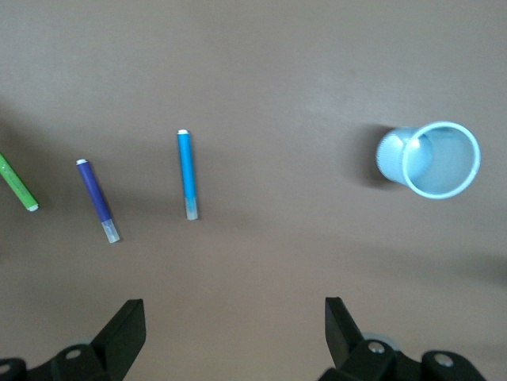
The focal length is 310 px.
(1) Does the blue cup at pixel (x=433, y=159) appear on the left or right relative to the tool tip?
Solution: Right for the blue cup at pixel (x=433, y=159).
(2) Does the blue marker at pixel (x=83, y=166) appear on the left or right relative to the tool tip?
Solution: Left for the blue marker at pixel (x=83, y=166).
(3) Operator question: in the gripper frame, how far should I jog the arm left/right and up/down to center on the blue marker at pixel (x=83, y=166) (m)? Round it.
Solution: You'd move 0.24m to the left and 0.06m up.
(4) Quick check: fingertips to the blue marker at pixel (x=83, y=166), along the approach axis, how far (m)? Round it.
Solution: 0.29m in the pointing direction.
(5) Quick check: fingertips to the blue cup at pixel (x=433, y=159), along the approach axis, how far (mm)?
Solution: About 277mm.
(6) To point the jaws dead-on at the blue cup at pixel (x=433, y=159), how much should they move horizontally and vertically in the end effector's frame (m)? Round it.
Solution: Shift 0.27m to the right and 0.07m up.
